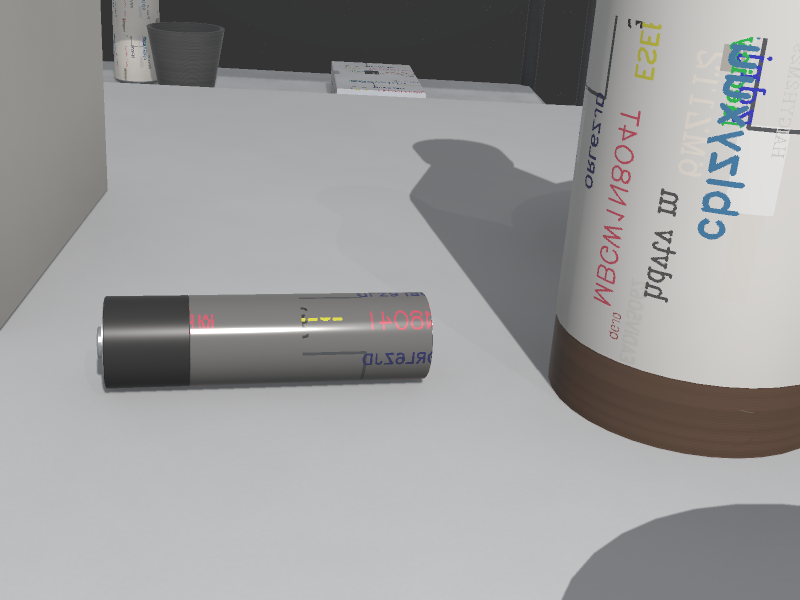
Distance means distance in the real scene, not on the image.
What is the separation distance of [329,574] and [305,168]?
23.5cm

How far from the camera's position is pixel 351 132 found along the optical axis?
43.2 centimetres

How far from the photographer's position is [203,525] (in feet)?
0.551

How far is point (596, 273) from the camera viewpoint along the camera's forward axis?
0.201m

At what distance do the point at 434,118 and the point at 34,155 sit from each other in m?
0.246

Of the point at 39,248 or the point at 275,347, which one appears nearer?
the point at 275,347

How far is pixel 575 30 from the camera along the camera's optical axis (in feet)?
9.381

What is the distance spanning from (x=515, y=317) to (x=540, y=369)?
0.029 metres

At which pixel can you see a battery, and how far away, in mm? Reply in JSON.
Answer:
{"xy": [263, 338], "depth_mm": 205}

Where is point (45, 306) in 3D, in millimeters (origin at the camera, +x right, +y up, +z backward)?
(-83, -2, -245)

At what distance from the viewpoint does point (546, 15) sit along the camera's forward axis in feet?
9.315

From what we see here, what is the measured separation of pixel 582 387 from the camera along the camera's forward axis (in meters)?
0.210

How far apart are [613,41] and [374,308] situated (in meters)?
0.069

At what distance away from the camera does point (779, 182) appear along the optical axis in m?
0.179

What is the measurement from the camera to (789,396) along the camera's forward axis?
19.7 cm

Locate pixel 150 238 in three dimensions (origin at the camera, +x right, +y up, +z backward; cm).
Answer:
(-7.0, 1.7, -29.4)

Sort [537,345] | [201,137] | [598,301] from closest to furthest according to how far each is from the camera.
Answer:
[598,301]
[537,345]
[201,137]

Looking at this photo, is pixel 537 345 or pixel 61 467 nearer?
pixel 61 467
